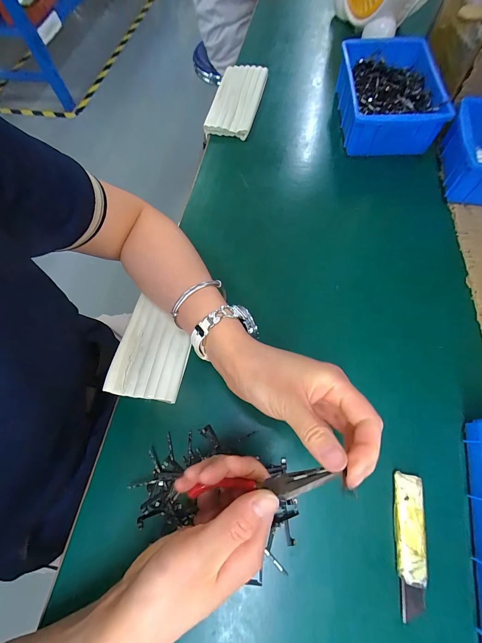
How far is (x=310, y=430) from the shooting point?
0.631ft

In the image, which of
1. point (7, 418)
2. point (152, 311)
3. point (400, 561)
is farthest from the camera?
point (152, 311)

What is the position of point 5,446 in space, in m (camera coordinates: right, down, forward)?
(-0.179, 0.095, 0.211)

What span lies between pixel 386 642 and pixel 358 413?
205mm

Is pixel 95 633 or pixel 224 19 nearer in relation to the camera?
pixel 95 633

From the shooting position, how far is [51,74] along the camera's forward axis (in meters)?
1.84

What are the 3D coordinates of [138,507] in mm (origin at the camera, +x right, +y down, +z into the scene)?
(-99, 180, 268)

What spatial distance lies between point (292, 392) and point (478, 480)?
0.666 ft

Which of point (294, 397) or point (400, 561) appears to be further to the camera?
point (400, 561)

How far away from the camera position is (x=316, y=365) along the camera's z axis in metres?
0.21

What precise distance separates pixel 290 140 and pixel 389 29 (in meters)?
0.32

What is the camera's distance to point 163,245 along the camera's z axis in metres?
0.30

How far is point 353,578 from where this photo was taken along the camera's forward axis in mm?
245

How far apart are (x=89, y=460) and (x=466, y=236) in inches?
22.20

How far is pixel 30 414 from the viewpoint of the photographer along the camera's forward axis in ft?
0.76

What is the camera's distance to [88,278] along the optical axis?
535 mm

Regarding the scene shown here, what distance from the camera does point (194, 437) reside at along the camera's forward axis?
29.0 cm

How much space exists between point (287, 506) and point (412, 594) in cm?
11.5

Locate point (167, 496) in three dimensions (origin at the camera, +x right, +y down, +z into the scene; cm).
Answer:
(-7.1, 16.9, 26.8)

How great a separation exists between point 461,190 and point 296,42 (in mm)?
463

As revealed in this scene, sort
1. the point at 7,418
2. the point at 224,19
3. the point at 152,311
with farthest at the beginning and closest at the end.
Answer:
1. the point at 224,19
2. the point at 152,311
3. the point at 7,418

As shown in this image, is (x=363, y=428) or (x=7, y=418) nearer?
(x=363, y=428)

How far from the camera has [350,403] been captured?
196 millimetres
